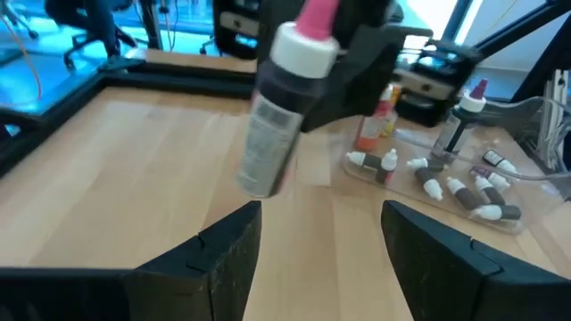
### Relative to the gripper's current aim, how far over and up or down is the bottle at pixel (x=294, y=71) in mm?
Move 7 mm left and 50 mm up.

### Relative to the gripper's current aim, how far over and up or down is the white cap at pixel (x=304, y=54) in mm?
Move 3 mm left and 57 mm up.

